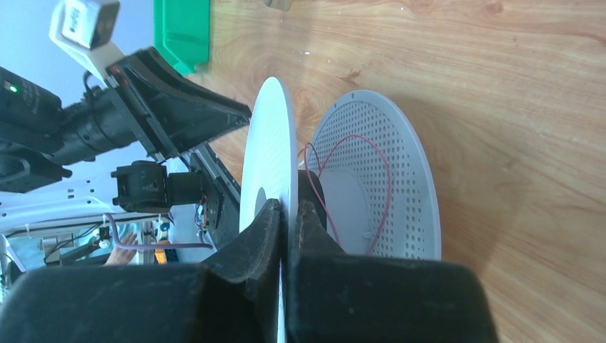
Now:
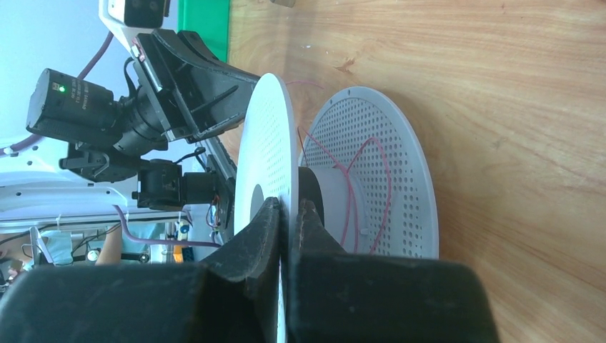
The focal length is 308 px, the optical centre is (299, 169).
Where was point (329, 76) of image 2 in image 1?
[332, 86]
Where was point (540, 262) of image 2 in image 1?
[550, 270]
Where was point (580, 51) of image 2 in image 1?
[588, 89]
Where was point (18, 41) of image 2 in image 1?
out of view
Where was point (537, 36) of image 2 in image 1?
[548, 71]
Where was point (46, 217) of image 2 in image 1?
[14, 224]
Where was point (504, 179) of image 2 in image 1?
[515, 196]
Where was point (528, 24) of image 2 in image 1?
[539, 59]
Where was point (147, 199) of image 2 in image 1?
[129, 203]
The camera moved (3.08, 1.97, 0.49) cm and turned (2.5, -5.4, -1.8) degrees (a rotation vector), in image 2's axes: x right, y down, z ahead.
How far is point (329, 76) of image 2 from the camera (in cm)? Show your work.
Match in image 1: (332, 86)
Lens distortion: small
With the camera's turn undone = (332, 86) rotated by (-2.5, 5.4, 1.8) degrees = (364, 101)
Shift in x = 364 − 329 = 35 px
Pixels from centre = 364 − 299 = 65 px
Depth = (focal length × move right − pixels from centre × move ahead) ÷ shift = (308 × 3.08 − 65 × 0.49) ÷ 35 = (948.64 − 31.85) ÷ 35 = 916.79 ÷ 35 = 26.2 cm
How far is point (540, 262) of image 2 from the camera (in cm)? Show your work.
Match in image 1: (550, 270)
Lens distortion: small
With the camera's turn undone = (550, 270) rotated by (-2.5, 5.4, 1.8) degrees = (604, 304)
Shift in x = 604 − 540 = 64 px
Pixels from centre = 604 − 299 = 305 px
Depth = (focal length × move right − pixels from centre × move ahead) ÷ shift = (308 × 3.08 − 305 × 0.49) ÷ 64 = (948.64 − 149.45) ÷ 64 = 799.19 ÷ 64 = 12.5 cm
